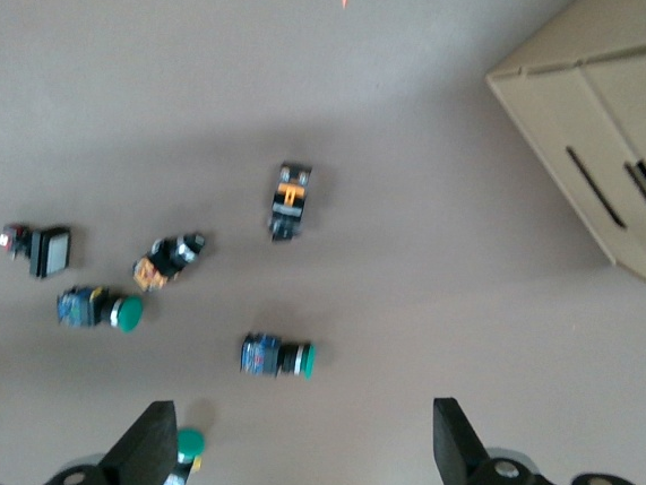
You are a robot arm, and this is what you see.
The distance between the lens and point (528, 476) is 0.099 meters.
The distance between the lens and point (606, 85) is 0.228 meters.
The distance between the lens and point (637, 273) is 0.402 meters.
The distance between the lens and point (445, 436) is 0.132 meters.
